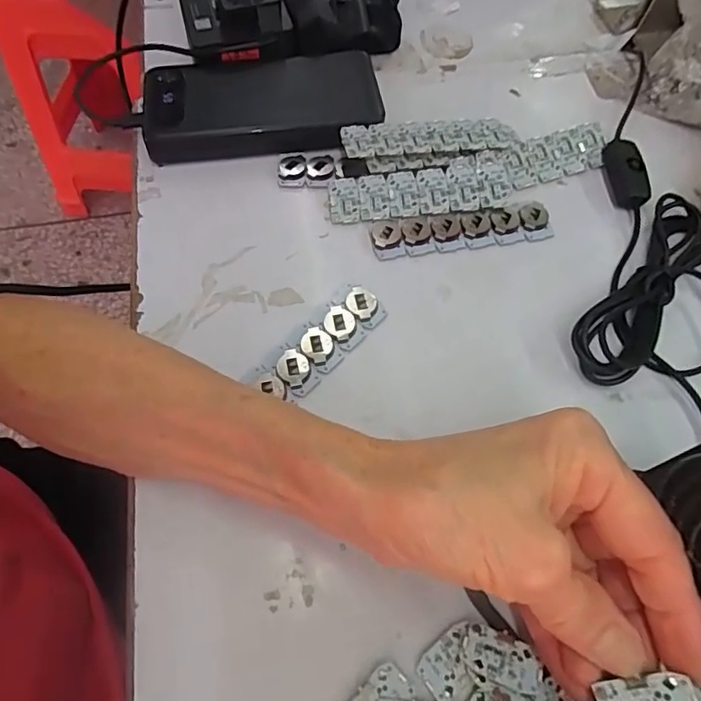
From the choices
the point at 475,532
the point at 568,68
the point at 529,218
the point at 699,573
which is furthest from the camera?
the point at 568,68

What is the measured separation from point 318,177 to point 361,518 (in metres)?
0.230

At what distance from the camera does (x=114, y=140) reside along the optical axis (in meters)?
1.464

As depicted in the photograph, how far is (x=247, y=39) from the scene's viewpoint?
1.197 ft

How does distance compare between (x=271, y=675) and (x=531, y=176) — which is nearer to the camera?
(x=271, y=675)

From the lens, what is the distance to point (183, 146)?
344 millimetres

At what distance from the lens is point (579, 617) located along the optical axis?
0.629 ft

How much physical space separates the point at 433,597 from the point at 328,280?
6.61 inches

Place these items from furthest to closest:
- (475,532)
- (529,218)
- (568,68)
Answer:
1. (568,68)
2. (529,218)
3. (475,532)

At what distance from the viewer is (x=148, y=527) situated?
0.814ft

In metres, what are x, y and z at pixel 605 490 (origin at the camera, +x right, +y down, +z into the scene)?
(0.082, 0.045, 0.192)

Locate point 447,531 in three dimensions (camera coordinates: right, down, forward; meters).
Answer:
(0.029, 0.056, 0.178)

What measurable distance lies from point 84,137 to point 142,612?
62.95 inches

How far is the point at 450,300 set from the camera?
319 millimetres

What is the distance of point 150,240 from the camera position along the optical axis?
32.4cm

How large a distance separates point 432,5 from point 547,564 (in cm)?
45.5

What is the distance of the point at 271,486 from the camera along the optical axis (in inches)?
8.30

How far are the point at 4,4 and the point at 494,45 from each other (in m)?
1.001

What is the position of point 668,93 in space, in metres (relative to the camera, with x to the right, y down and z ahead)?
(0.206, -0.170, 0.379)

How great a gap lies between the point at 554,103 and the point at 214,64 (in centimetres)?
24.0

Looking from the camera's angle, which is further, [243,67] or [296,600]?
[243,67]

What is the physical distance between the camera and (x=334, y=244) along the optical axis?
33.0 cm

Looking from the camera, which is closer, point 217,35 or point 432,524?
point 432,524
